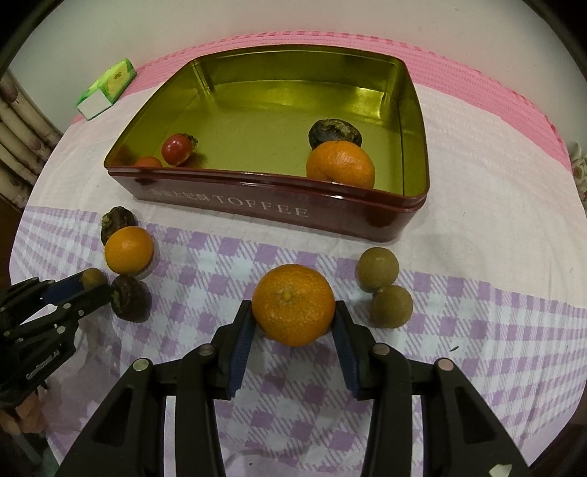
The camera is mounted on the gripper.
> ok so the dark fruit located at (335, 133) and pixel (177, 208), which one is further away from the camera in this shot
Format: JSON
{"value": "pixel (177, 208)"}
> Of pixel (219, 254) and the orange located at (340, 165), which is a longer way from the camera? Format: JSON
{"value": "pixel (219, 254)"}
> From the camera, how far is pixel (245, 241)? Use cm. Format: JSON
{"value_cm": 14.7}
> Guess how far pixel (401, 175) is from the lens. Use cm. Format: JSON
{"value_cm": 15.1}
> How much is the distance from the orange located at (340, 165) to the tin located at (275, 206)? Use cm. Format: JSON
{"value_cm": 4.3}
